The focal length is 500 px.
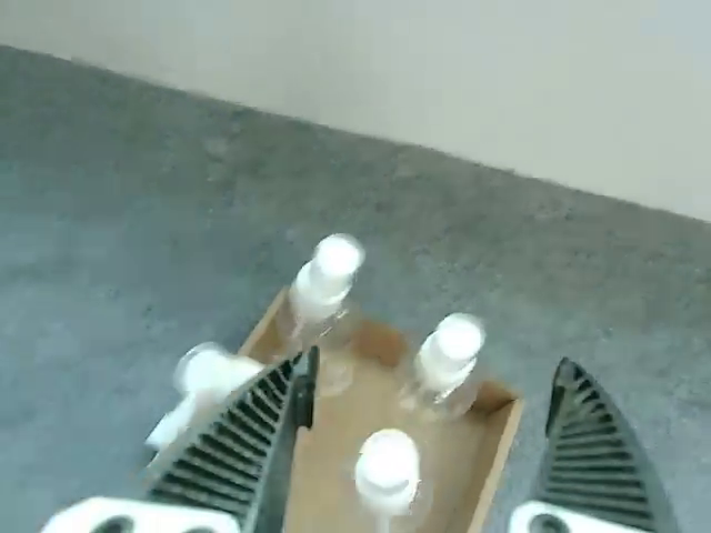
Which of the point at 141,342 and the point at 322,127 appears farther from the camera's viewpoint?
the point at 322,127

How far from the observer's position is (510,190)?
40.1cm

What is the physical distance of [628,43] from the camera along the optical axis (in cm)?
30.2

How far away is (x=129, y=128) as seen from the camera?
0.420 metres

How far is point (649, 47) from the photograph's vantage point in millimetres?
300

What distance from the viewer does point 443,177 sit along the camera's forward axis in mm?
405

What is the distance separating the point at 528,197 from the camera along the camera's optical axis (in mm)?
398

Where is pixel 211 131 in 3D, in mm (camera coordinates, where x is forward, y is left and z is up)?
(422, 131, 114)

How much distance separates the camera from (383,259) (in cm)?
36.4

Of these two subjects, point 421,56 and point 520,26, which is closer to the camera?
point 520,26

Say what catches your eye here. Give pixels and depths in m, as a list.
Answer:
- wall (444, 67): 0.352 m

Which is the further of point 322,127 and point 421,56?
point 322,127

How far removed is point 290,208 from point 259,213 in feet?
0.078

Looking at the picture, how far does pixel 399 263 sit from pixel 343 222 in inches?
2.14

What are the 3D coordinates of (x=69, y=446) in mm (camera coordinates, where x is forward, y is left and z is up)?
(294, 175, -105)

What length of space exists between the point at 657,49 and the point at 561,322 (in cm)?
17.9

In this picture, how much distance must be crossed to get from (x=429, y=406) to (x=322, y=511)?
10.2cm

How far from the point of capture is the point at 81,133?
16.35 inches
